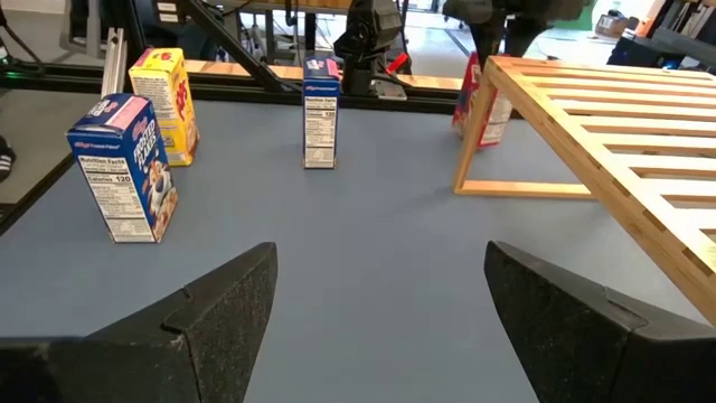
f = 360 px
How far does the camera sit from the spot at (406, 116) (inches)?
24.5 inches
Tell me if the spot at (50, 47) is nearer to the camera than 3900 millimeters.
yep
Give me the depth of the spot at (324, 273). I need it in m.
0.345 meters
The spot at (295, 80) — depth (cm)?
65.9 centimeters
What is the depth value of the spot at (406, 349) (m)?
0.291 meters
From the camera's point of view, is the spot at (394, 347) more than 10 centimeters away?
yep
